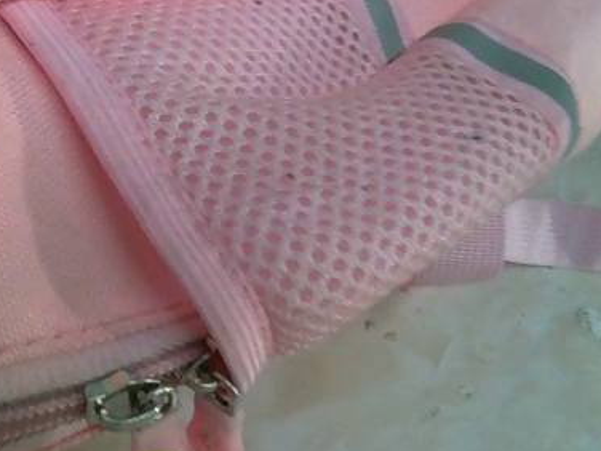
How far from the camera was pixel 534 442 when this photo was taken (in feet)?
0.688

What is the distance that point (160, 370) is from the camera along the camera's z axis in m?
0.103

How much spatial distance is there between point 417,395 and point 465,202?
0.113m

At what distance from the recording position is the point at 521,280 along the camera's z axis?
0.249 meters

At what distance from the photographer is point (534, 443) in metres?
0.210

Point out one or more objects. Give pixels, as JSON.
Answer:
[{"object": "mesh side pocket", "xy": [387, 173]}]

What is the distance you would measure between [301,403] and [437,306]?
0.214ft

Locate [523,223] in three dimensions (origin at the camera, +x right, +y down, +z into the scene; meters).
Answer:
(0.092, -0.001, 0.266)

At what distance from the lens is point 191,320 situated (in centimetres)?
10.7

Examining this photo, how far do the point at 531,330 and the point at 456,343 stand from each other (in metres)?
0.030

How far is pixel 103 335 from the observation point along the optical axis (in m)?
0.101

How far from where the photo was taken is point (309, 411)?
20.4 cm

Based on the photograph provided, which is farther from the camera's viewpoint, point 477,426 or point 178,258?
point 477,426

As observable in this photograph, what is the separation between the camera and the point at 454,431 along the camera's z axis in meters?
0.208

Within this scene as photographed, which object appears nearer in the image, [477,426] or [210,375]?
[210,375]

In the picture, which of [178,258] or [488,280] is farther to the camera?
[488,280]

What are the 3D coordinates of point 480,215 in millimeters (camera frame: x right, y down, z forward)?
(34, -2, 122)

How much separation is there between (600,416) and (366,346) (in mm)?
83
